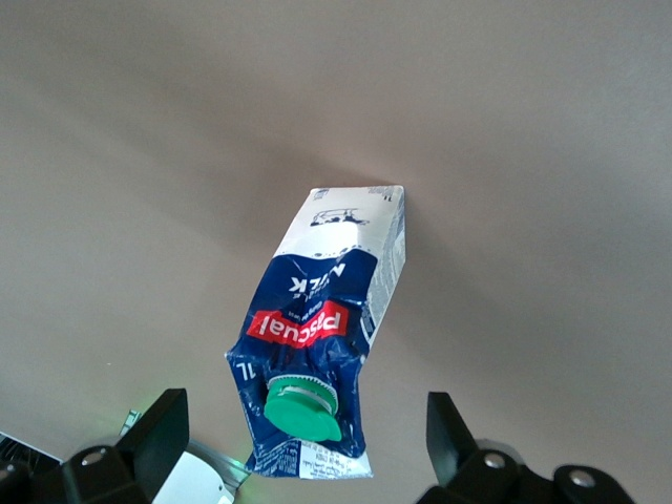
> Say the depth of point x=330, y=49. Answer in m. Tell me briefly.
Judging by eye, point x=330, y=49 is 0.267 meters from the camera.
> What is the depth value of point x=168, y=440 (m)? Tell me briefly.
The distance between the lens and point x=168, y=440 is 0.132 meters.
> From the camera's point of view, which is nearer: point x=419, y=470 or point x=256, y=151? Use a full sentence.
Looking at point x=419, y=470 and point x=256, y=151, what sits nearer the lens is point x=256, y=151.
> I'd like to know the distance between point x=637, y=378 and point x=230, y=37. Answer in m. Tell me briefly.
Straight-line distance, point x=637, y=378 to point x=230, y=37: 0.439 meters.
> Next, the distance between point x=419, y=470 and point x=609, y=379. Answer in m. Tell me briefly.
The distance separating point x=419, y=470 and point x=609, y=379 is roughly 0.255 meters.
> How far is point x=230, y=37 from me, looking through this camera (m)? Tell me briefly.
The camera is separated from point x=230, y=37 by 0.276 meters.
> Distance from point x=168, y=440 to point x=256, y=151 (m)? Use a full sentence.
In the real scene, point x=256, y=151 and point x=168, y=440 are separated by 0.233 meters, point to point.
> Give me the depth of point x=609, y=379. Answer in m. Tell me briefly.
Looking through the camera, point x=609, y=379 is about 0.368 meters away.
